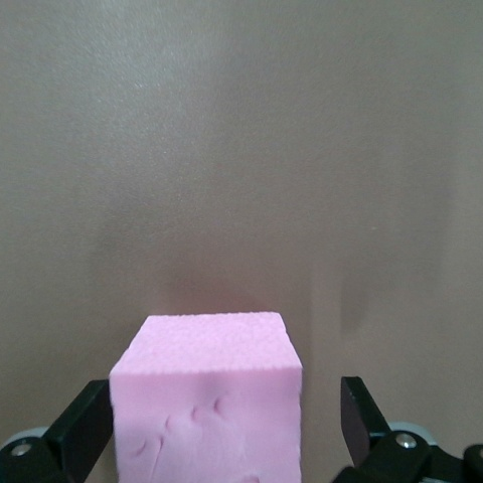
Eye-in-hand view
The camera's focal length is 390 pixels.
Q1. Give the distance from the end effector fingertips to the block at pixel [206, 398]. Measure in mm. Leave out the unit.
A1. 49

